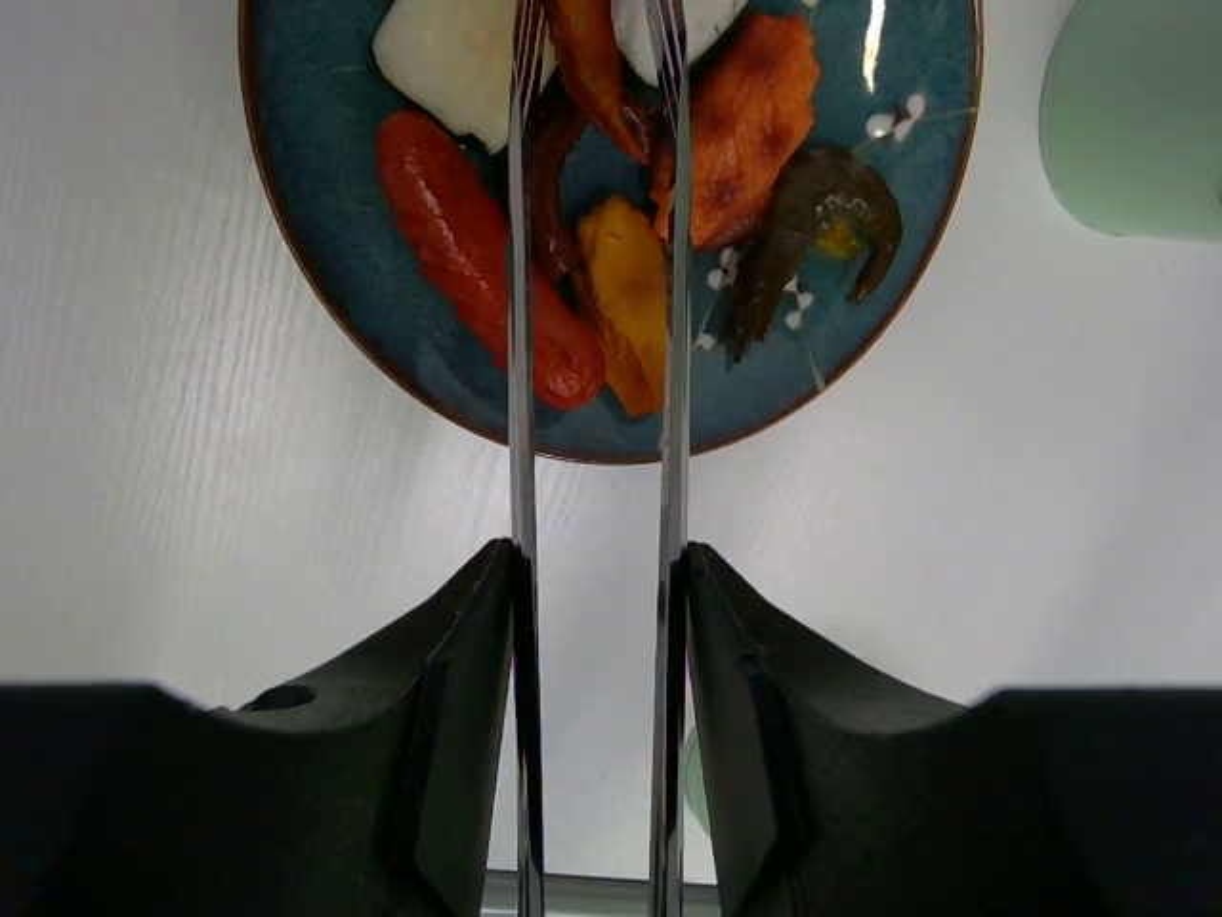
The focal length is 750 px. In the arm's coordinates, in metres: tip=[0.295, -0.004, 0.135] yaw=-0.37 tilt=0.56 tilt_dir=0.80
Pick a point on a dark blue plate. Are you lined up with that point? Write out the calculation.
Dark blue plate: at (319, 100)
Spot straight below the gripper: (533, 421)
Error right in the picture ≈ -0.055 m
Error up in the picture ≈ 0.092 m
Picture right, in the arm's axes = (cos(yaw), sin(yaw)) = (cos(-0.37), sin(-0.37)) = (0.932, -0.362)
Picture up, in the arm's axes = (-sin(yaw), cos(yaw)) = (0.362, 0.932)
Move = error right × picture right + error up × picture up = -0.055 × (0.932, -0.362) + 0.092 × (0.362, 0.932) = (-0.018, 0.106) m
Goal = tip + move = (0.295, -0.004) + (-0.018, 0.106) = (0.277, 0.102) m
Distance to move = √((-0.018)² + 0.106²) = 0.108 m
Lined up (within 0.02 m)? 0.108 ≥ 0.02, so no
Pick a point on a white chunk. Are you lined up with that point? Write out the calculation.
White chunk: at (443, 52)
Spot straight below the gripper: (533, 421)
Error right in the picture ≈ -0.023 m
Error up in the picture ≈ 0.104 m
Picture right, in the arm's axes = (cos(yaw), sin(yaw)) = (cos(-0.37), sin(-0.37)) = (0.932, -0.362)
Picture up, in the arm's axes = (-sin(yaw), cos(yaw)) = (0.362, 0.932)
Move = error right × picture right + error up × picture up = -0.023 × (0.932, -0.362) + 0.104 × (0.362, 0.932) = (0.016, 0.105) m
Goal = tip + move = (0.295, -0.004) + (0.016, 0.105) = (0.311, 0.101) m
Distance to move = √(0.016² + 0.105²) = 0.106 m
Lined up (within 0.02 m)? 0.106 ≥ 0.02, so no
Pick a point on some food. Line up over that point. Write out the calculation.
Food: at (753, 113)
Spot straight below the gripper: (533, 421)
Error right in the picture ≈ 0.067 m
Error up in the picture ≈ 0.093 m
Picture right, in the arm's axes = (cos(yaw), sin(yaw)) = (cos(-0.37), sin(-0.37)) = (0.932, -0.362)
Picture up, in the arm's axes = (-sin(yaw), cos(yaw)) = (0.362, 0.932)
Move = error right × picture right + error up × picture up = 0.067 × (0.932, -0.362) + 0.093 × (0.362, 0.932) = (0.096, 0.062) m
Goal = tip + move = (0.295, -0.004) + (0.096, 0.062) = (0.391, 0.058) m
Distance to move = √(0.096² + 0.062²) = 0.114 m
Lined up before the move (within 0.02 m)? 0.114 ≥ 0.02, so no
